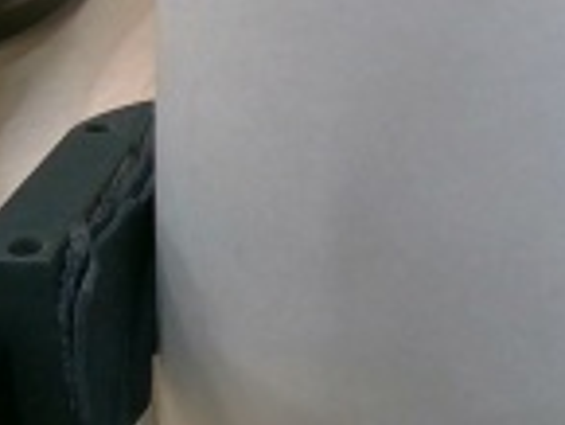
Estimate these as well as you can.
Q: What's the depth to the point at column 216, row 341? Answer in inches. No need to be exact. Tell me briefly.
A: The distance from the camera to the point at column 216, row 341 is 3 inches.
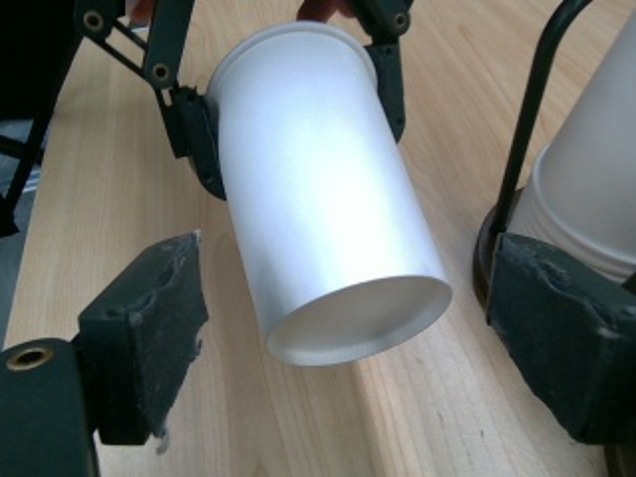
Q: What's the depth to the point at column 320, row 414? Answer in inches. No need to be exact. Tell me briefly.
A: The distance from the camera to the point at column 320, row 414 is 8 inches.
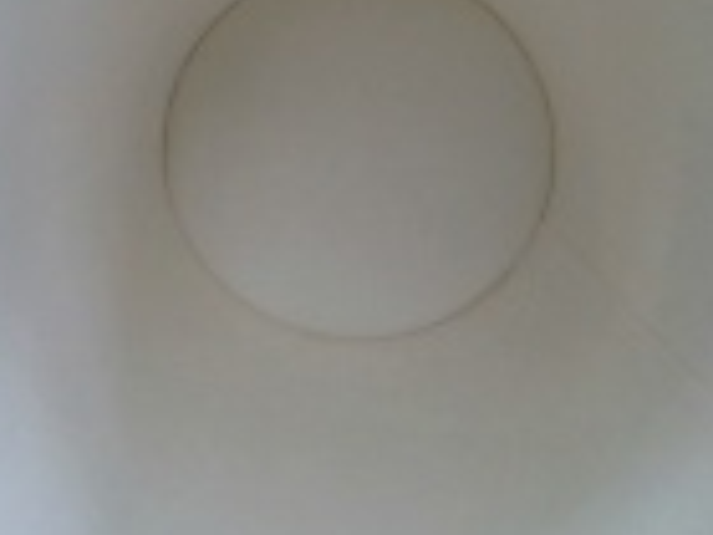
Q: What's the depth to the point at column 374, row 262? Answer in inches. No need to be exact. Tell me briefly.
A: The distance from the camera to the point at column 374, row 262 is 5 inches.
